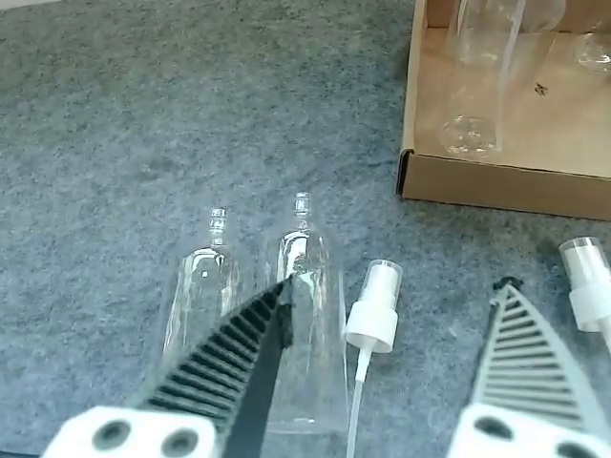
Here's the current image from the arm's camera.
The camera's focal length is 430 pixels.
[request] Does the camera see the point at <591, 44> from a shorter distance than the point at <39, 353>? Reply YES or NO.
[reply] NO
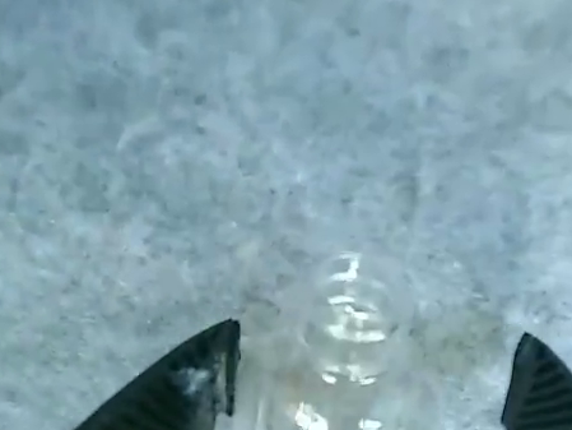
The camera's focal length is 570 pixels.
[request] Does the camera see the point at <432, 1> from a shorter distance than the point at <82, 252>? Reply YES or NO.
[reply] YES
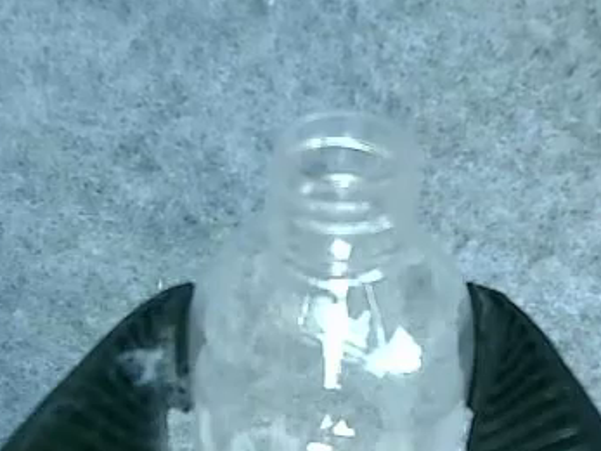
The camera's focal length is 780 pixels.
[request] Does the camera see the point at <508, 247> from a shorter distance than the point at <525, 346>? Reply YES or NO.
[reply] NO
